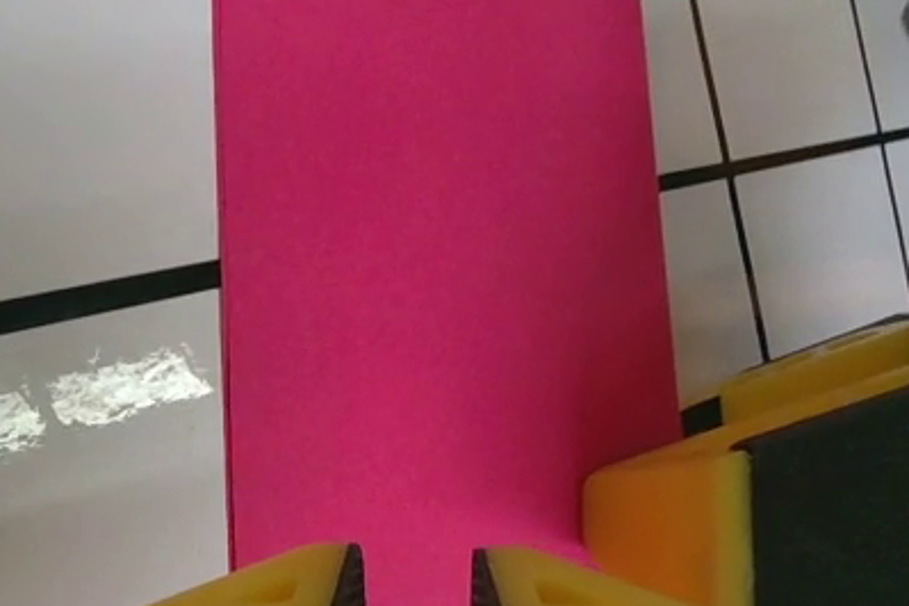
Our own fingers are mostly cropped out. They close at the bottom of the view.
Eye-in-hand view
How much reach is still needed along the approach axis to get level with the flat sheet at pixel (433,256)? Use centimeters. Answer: about 6.8 cm
